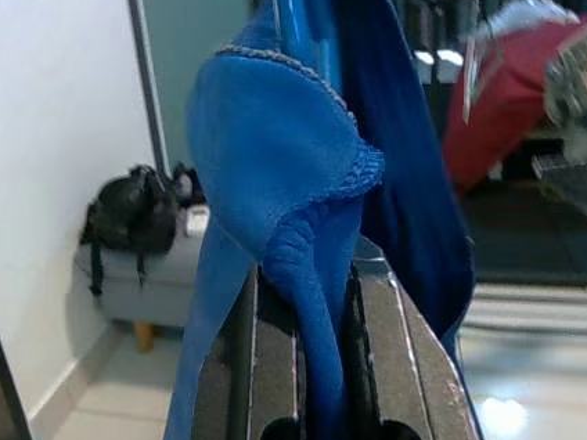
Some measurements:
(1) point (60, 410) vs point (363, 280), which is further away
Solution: point (60, 410)
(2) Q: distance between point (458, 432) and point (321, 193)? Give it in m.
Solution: 0.034 m
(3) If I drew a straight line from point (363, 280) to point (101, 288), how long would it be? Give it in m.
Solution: 1.242 m
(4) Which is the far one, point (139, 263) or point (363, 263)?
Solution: point (139, 263)
